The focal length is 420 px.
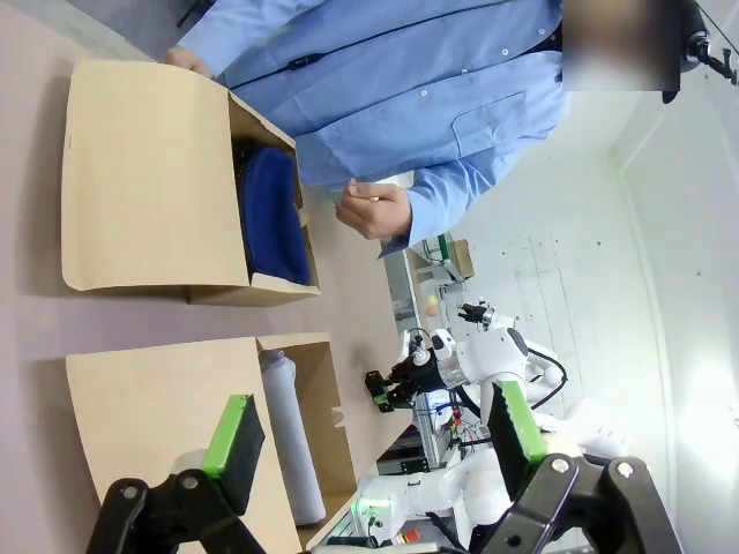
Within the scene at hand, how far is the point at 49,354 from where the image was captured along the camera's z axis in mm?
256

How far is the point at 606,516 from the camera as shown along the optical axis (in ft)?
0.256

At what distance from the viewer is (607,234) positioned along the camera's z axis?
134.17 inches

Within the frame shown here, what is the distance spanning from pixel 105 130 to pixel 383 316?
2.983 feet

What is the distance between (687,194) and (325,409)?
326.4 centimetres

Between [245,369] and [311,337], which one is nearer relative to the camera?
[245,369]

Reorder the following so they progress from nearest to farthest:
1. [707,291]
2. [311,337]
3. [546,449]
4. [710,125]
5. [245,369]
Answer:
[546,449] < [245,369] < [311,337] < [710,125] < [707,291]

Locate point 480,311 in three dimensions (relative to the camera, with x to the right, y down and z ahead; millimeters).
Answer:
(648, 162, 2369)

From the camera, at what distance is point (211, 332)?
1.519 ft

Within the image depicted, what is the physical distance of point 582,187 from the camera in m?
3.541

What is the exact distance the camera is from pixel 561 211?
11.742ft

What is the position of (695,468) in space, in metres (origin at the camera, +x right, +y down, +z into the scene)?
(2.742, 1.553, 2.492)

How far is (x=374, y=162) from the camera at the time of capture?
0.747 m

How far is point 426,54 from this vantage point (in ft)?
1.873

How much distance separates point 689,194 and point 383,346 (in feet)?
9.464

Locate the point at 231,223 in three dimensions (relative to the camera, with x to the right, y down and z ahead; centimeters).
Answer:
(-13.8, -6.0, 40.1)

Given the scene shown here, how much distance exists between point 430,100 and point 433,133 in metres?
0.063

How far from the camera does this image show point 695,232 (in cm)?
247.4

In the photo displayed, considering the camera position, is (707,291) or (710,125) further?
(707,291)

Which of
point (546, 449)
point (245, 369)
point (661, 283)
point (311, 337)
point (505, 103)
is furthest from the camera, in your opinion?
point (661, 283)

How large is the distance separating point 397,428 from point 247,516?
2.439 ft

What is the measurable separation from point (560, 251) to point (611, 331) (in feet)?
2.862

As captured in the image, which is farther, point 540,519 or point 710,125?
point 710,125
